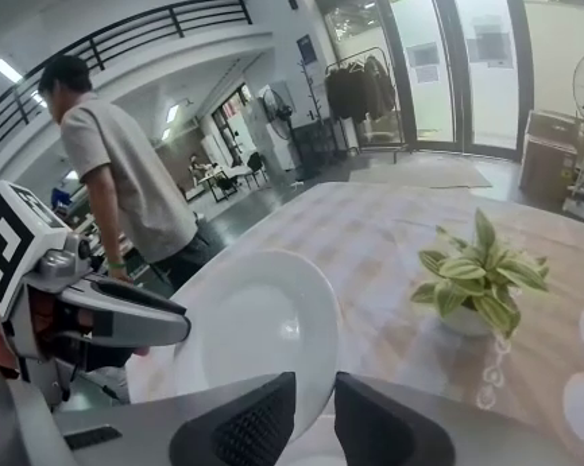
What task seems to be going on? Grippers seem to be handling a plate over a table, perhaps to set or clear it.
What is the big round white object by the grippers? A plate
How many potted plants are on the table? There is one potted plant on the table.
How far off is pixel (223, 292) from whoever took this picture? Around 0.15 m.
